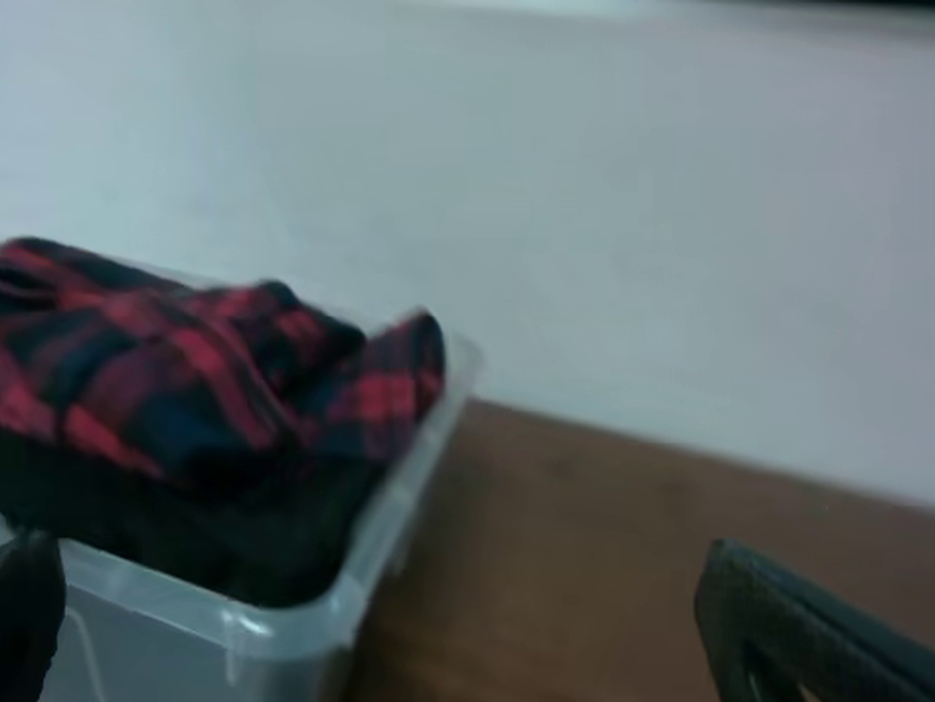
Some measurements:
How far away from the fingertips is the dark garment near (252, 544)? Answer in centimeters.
roughly 15.6 cm
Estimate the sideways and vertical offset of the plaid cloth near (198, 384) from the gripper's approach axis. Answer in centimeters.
The in-plane displacement from the gripper axis to the plaid cloth near (198, 384) amounts to 7.4 cm to the left and 4.8 cm down.
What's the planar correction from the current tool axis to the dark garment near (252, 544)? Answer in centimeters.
It's 4.8 cm to the left and 9.3 cm down in the gripper's frame.
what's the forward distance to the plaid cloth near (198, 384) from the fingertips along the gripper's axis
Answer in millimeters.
That'd be 159 mm.
